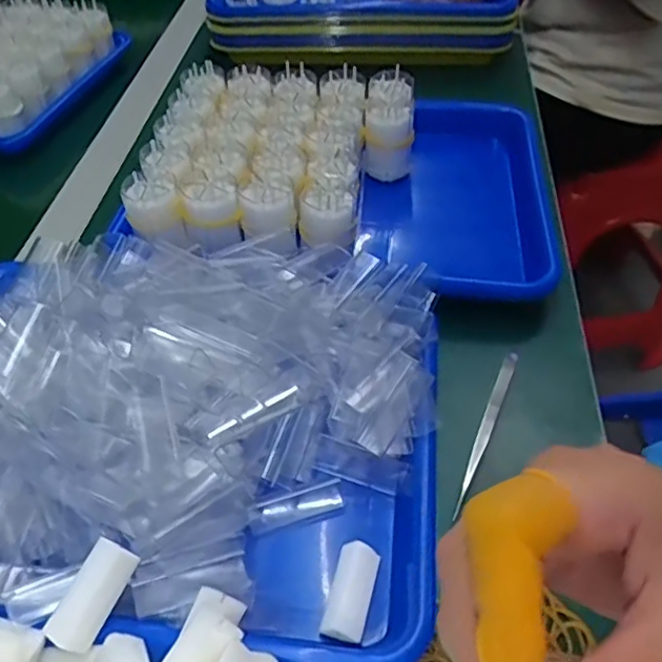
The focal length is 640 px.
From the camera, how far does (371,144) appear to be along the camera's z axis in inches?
22.01

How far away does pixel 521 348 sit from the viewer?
449 mm

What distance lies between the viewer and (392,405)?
1.222ft

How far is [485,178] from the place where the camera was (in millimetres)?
604

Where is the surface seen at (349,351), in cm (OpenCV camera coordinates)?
(1.1, 1.3, 39.5)

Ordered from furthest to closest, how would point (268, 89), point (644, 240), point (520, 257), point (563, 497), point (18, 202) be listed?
1. point (644, 240)
2. point (18, 202)
3. point (268, 89)
4. point (520, 257)
5. point (563, 497)

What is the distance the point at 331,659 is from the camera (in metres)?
0.29

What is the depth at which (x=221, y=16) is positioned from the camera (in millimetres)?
752

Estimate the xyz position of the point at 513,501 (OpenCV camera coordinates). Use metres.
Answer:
(0.049, 0.046, 0.173)

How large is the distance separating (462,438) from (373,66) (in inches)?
22.33

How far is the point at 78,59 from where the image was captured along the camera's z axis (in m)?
0.72

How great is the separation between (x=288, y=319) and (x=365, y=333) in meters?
0.05

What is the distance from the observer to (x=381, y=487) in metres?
0.37

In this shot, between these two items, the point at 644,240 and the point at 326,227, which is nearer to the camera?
the point at 326,227

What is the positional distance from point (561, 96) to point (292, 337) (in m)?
0.93

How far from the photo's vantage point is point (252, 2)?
0.75 m

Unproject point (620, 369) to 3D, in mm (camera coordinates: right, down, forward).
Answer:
(659, 87, 1466)

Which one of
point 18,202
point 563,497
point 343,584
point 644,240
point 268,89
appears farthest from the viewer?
point 644,240

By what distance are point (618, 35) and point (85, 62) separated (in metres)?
0.83

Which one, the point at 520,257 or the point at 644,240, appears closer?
the point at 520,257

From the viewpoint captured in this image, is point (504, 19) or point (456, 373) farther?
point (504, 19)

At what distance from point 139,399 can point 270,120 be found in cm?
28.7

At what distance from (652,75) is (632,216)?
24.6cm
